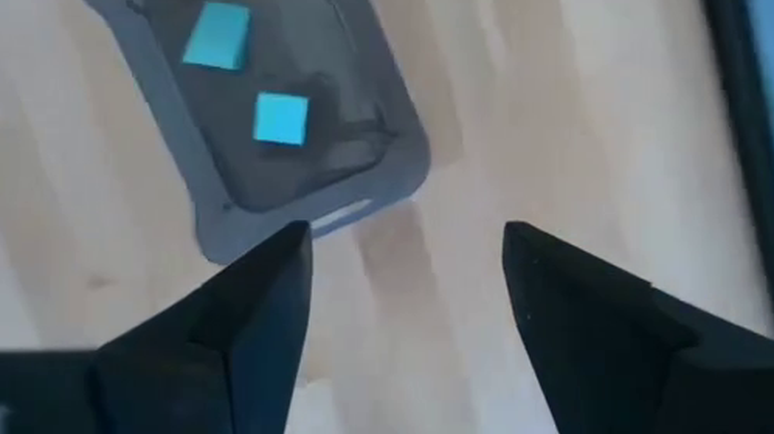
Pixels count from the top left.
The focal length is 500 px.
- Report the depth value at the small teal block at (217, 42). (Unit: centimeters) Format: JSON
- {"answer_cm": 31.4}
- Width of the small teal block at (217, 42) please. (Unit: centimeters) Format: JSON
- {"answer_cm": 3.3}
